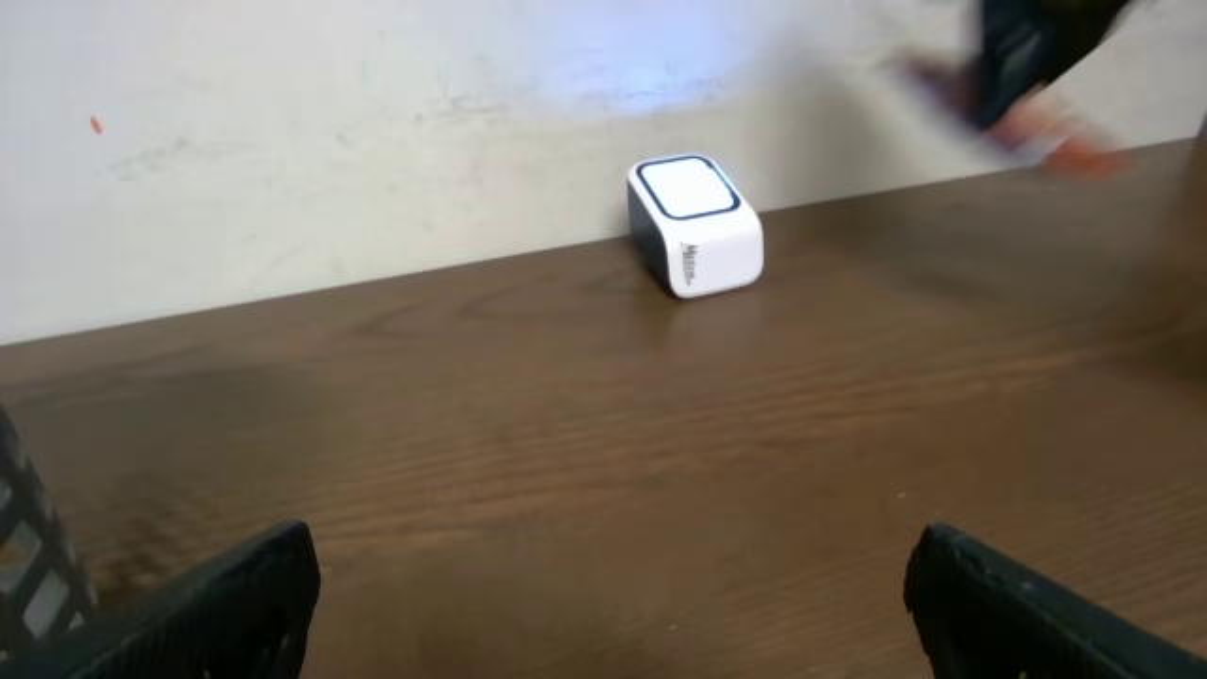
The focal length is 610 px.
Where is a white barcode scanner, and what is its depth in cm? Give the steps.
Position in the image: (693, 223)
Endpoints: (632, 236), (754, 212)
Span in pixels = √((754 - 632)² + (236 - 212)²) = 124 px
Real span ≈ 11.0 cm
Depth = focal length × real span / span in pixels = 610 × 11.0 / 124 = 54.1 cm
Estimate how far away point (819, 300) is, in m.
0.504
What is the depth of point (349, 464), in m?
0.368
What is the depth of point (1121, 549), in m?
0.283
